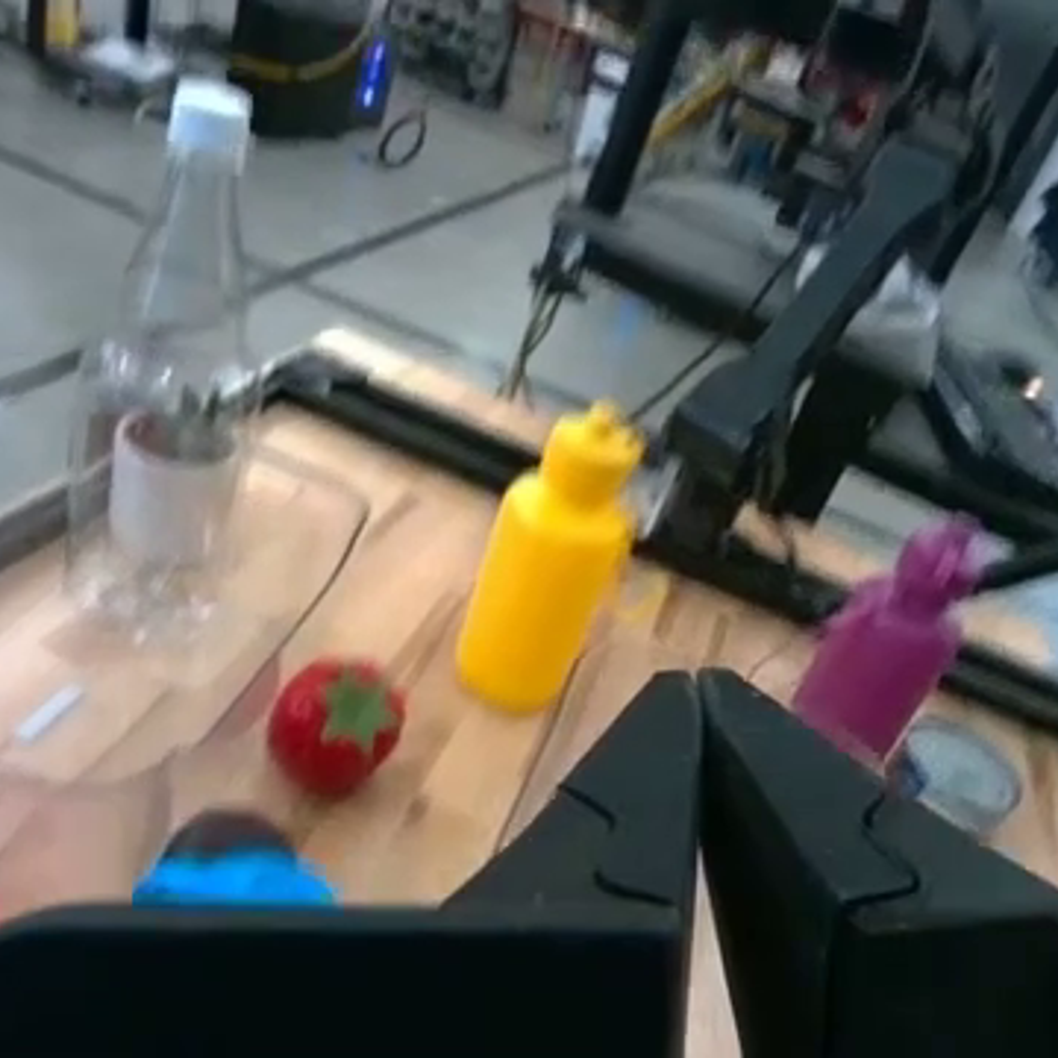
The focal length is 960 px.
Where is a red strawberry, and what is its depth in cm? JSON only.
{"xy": [339, 718], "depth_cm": 46.5}
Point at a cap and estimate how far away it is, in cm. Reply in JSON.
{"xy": [207, 130], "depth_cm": 39.6}
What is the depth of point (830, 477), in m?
1.073
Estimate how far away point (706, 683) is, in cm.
10.2
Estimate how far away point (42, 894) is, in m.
0.389
